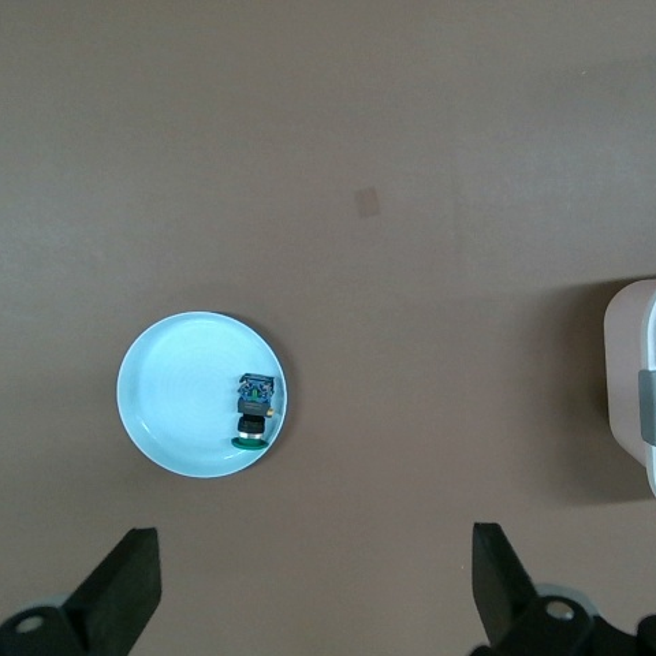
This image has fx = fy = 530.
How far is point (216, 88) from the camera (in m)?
0.555
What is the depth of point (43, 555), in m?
0.615
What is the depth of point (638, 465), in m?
0.604
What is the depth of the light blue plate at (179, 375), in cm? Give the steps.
Physical size ≈ 18.3 cm
Opposite edges: (202, 312), (202, 476)
Apparent size = 476 - 312 = 164 px
Depth = focal length × physical size / apparent size = 530 × 18.3 / 164 = 59.1 cm
